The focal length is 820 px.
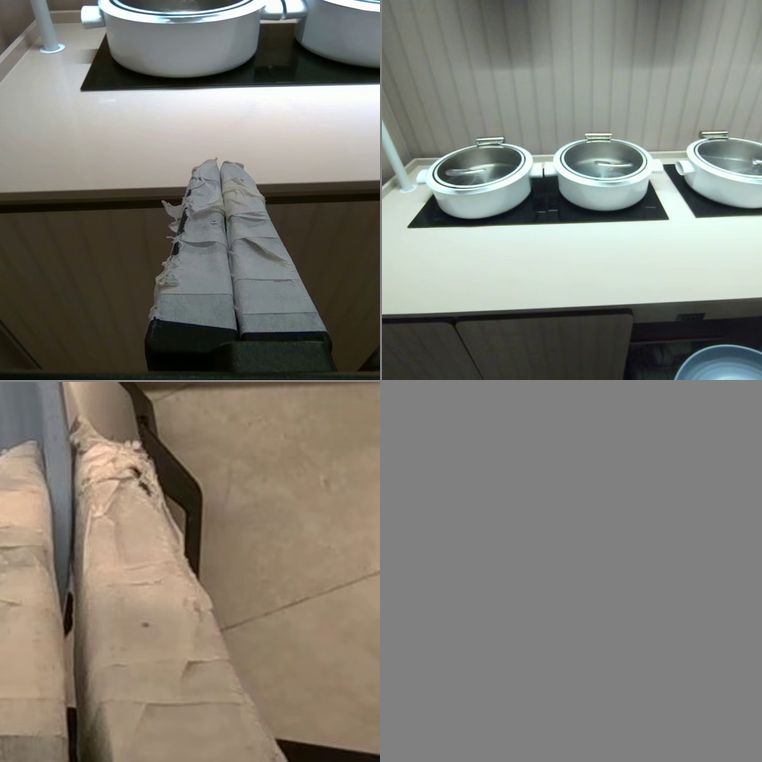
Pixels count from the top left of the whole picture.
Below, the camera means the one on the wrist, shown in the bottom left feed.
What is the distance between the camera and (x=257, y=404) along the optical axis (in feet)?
3.628

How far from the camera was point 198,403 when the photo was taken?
110.8 cm

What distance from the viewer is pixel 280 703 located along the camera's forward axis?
1.235 m

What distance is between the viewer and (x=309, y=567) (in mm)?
1172

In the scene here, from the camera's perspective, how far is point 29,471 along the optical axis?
0.395ft

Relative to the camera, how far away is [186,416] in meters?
1.114

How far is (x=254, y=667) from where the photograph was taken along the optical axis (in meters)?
1.217

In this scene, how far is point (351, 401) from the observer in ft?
3.615
